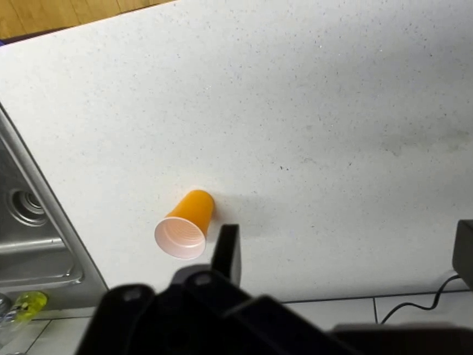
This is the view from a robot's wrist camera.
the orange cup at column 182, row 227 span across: 7.8 cm
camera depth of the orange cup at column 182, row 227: 71.7 cm
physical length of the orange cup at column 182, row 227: 12.0 cm
